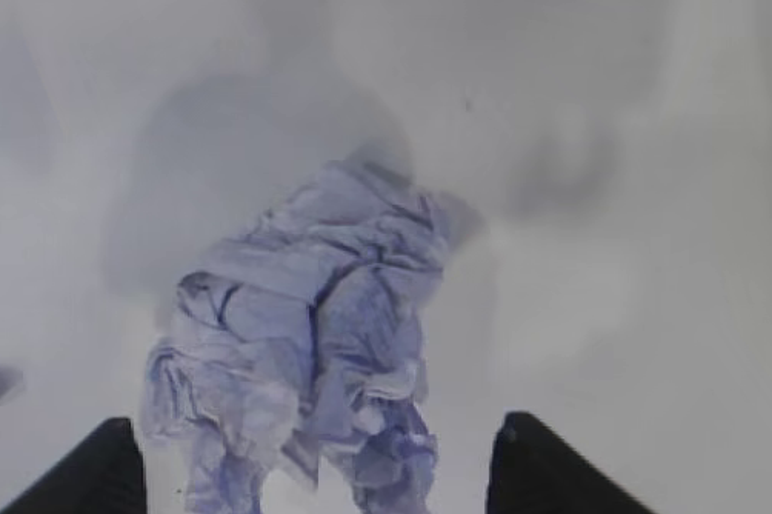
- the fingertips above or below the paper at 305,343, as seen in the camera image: below
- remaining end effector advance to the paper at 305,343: 0.6 in
